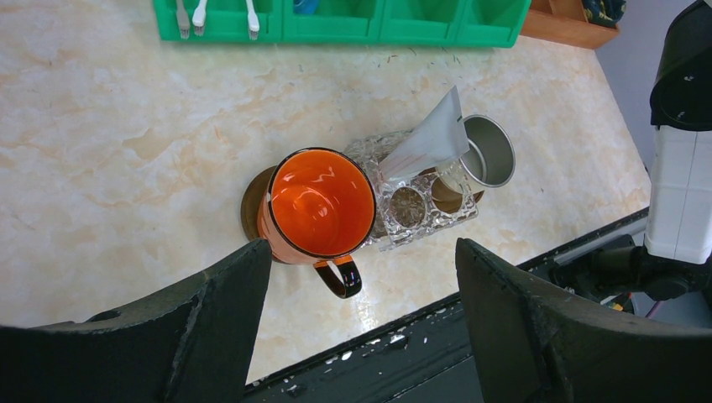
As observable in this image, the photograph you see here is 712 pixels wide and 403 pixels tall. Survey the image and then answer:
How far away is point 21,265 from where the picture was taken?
0.945 ft

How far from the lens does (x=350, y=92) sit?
17.76 inches

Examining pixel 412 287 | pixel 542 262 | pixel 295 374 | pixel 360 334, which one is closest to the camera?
pixel 295 374

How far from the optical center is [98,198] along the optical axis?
0.319m

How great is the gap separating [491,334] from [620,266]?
0.485 m

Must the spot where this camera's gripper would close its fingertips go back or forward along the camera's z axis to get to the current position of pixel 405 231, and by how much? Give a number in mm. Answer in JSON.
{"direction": "forward", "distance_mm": 161}

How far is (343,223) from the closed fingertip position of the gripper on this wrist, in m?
0.194

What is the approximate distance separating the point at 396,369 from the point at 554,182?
0.376 m

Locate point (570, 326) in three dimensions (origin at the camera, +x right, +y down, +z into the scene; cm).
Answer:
(3.9, 2.3, 6.7)

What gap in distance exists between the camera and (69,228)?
305 mm

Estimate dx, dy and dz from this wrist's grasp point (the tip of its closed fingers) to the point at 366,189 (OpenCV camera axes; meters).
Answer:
(0.004, -0.029, 0.151)

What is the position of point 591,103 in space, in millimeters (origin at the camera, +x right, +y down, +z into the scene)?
(414, -177, 647)

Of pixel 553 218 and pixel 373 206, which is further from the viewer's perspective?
pixel 553 218

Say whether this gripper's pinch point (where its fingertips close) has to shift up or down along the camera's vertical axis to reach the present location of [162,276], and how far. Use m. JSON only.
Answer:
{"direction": "down", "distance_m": 0.048}

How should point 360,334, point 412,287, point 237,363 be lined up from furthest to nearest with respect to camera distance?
point 412,287 > point 360,334 > point 237,363

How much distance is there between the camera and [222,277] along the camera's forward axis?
0.100 m

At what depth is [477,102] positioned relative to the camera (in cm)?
53.4

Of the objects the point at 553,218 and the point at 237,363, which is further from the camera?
the point at 553,218

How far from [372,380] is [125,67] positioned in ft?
1.315

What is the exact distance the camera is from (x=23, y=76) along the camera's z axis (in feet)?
1.047

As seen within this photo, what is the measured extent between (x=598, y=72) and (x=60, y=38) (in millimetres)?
815

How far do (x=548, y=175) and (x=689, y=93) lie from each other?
0.980ft

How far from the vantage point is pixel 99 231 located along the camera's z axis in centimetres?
31.4

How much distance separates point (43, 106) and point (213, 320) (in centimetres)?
35.5

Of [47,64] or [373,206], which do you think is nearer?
[373,206]

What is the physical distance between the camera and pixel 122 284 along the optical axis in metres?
0.311

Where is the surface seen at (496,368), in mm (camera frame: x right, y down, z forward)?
(39, 48, 104)
